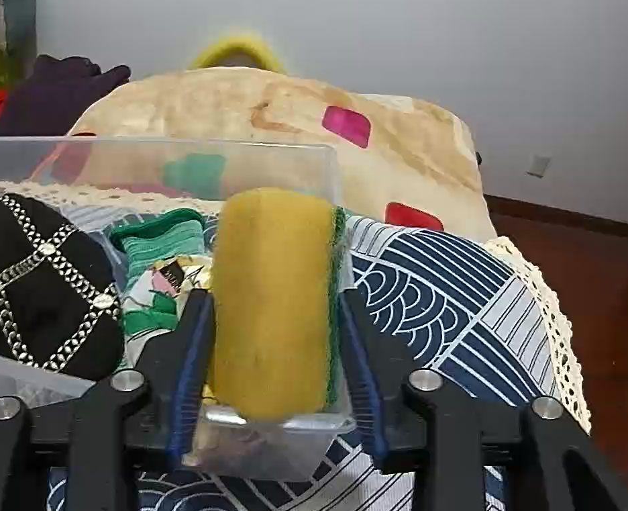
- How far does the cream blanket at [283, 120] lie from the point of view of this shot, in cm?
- 64 cm
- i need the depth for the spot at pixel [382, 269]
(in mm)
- 244 mm
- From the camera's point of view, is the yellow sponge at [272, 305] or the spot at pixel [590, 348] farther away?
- the spot at pixel [590, 348]
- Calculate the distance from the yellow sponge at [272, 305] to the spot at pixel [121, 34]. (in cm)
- 163 cm
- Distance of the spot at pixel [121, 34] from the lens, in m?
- 1.30 m
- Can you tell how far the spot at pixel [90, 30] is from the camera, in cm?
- 128 cm
